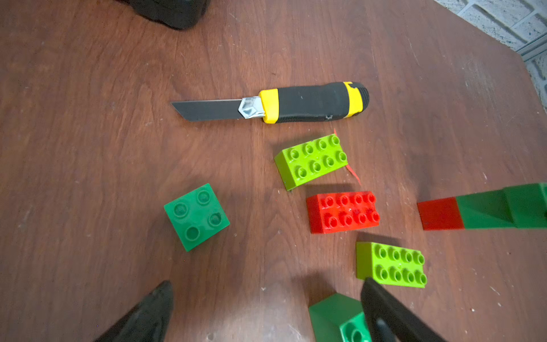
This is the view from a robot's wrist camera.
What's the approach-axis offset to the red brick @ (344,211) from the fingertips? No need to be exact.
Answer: about 7cm
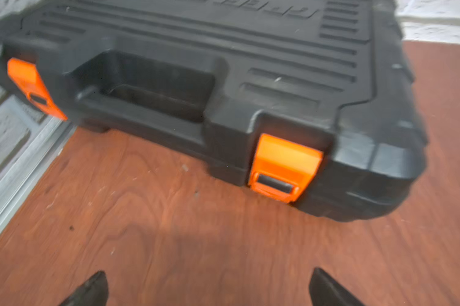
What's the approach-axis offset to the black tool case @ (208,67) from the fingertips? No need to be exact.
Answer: about 10cm
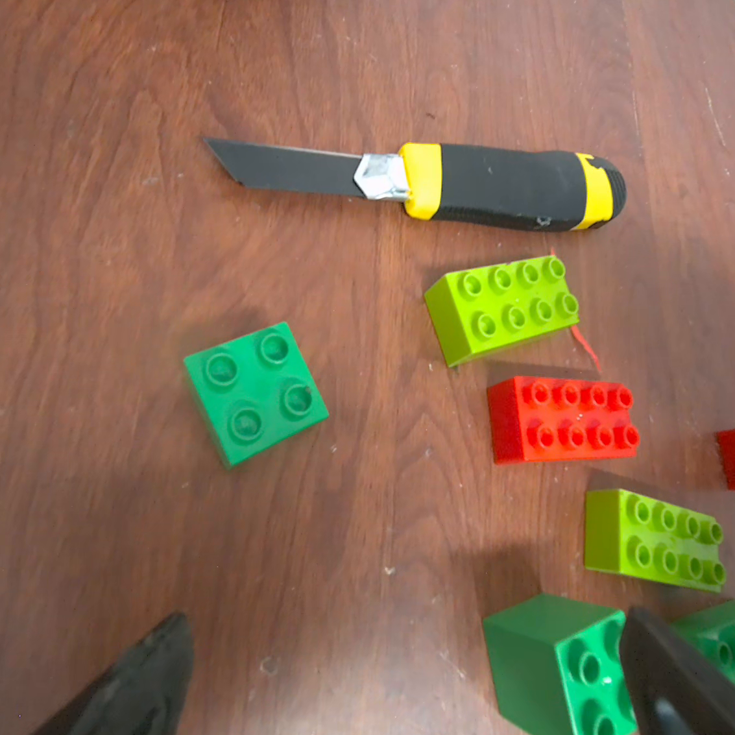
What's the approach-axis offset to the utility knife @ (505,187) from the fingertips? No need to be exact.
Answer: about 15cm
